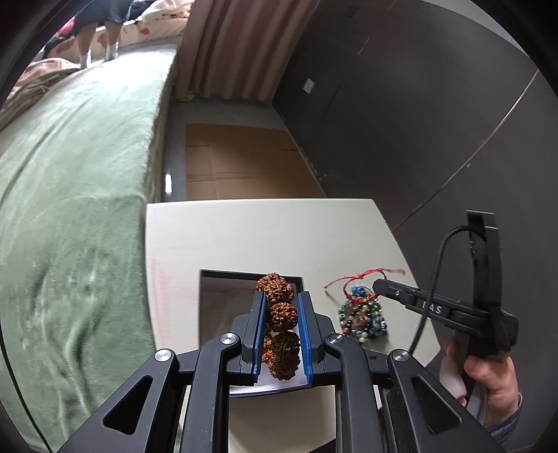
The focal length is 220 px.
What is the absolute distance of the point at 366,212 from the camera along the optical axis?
1.355ft

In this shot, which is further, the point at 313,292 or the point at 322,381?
the point at 313,292

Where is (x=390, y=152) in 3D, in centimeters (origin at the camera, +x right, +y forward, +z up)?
(43.6, 71.9, 35.7)

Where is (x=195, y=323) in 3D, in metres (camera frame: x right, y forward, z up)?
(-0.092, 0.207, -0.088)

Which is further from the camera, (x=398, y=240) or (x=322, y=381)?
(x=398, y=240)

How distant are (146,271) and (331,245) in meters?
0.267

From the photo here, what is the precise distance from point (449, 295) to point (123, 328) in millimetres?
840

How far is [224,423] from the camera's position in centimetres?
4.3

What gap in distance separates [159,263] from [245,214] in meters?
0.140

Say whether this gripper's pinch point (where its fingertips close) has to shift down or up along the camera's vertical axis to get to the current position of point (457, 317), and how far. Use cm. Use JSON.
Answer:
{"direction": "down", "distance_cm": 2.6}

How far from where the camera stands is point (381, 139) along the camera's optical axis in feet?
2.441

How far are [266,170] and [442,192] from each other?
81.5cm

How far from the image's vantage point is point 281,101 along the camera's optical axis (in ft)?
4.531

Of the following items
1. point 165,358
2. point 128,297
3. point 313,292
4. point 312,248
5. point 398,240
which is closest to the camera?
point 165,358

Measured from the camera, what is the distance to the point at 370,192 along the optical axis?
846mm

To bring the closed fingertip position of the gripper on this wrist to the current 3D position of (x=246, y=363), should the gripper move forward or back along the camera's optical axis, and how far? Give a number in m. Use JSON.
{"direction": "back", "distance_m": 0.060}

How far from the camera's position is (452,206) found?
52.6 centimetres

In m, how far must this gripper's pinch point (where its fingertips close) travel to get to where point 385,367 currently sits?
0.078

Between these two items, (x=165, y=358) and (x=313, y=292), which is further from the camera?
(x=313, y=292)

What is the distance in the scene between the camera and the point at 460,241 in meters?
0.509

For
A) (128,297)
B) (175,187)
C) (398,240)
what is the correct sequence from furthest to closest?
1. (175,187)
2. (398,240)
3. (128,297)

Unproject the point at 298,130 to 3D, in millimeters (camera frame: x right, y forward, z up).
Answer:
(118, 1254, 721)

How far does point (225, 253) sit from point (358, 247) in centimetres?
22.3

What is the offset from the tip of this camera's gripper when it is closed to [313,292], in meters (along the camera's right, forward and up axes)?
(0.044, 0.151, -0.033)

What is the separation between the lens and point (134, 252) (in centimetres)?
22.0

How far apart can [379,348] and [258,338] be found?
0.271 meters

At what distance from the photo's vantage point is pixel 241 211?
1.011ft
